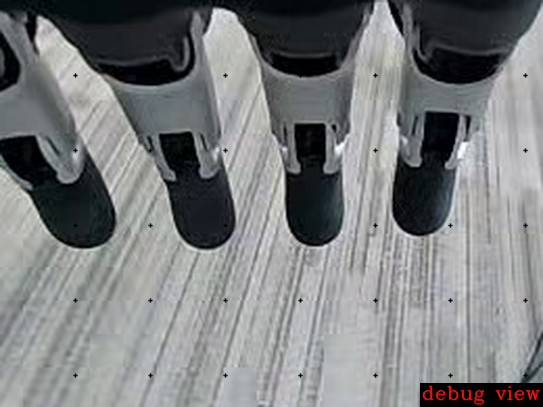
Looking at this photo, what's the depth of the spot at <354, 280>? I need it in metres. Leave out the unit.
0.749
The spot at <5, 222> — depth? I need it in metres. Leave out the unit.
0.791
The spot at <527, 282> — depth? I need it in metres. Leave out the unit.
0.754
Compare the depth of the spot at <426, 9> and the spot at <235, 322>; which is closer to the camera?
spot at <426, 9>
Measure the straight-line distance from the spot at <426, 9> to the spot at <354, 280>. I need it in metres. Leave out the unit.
0.686
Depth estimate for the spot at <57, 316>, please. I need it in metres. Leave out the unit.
0.721
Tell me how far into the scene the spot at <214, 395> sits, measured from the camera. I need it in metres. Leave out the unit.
0.667
